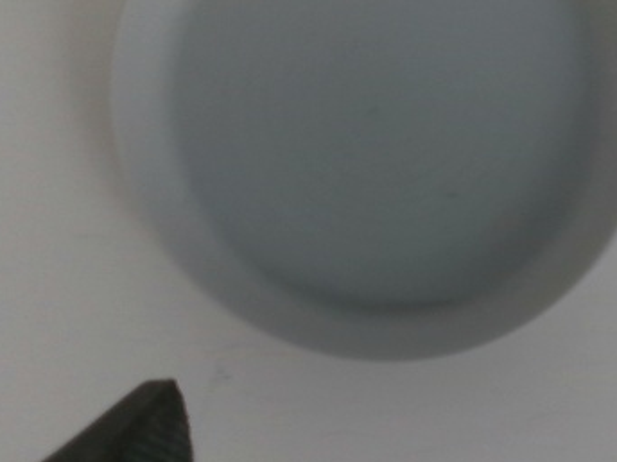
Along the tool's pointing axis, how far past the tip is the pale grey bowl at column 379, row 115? 19.4 centimeters
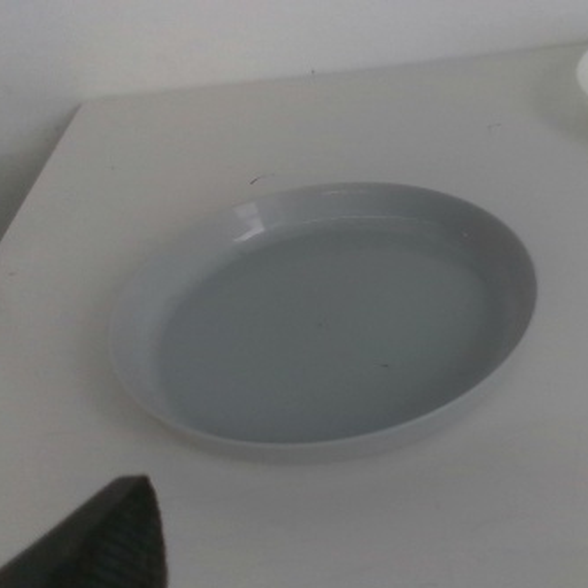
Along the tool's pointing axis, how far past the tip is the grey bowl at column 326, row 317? 25.3 centimeters
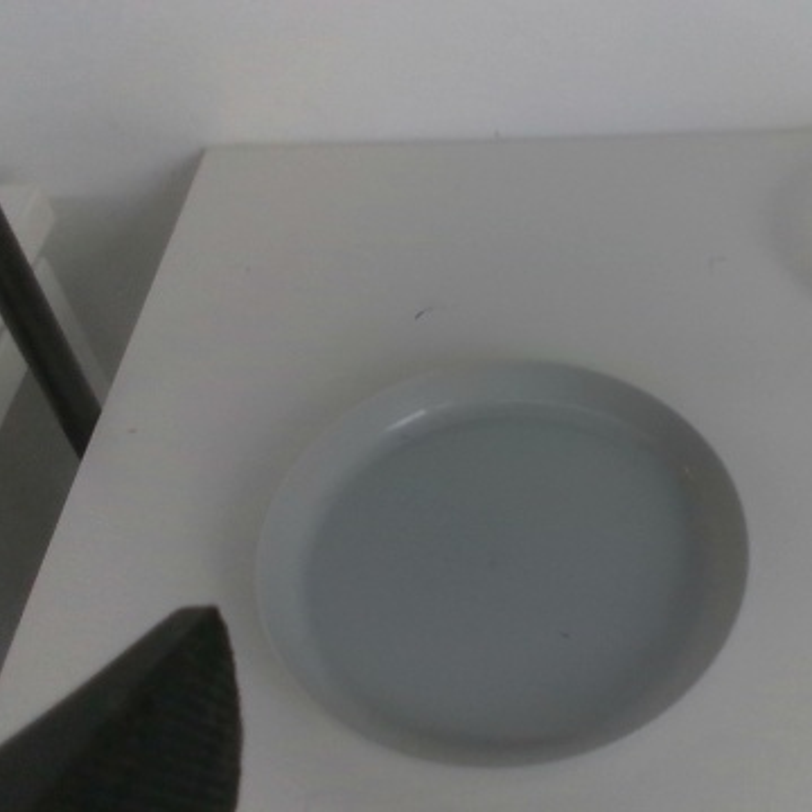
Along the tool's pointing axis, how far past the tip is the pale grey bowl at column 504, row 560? 26.1 centimeters
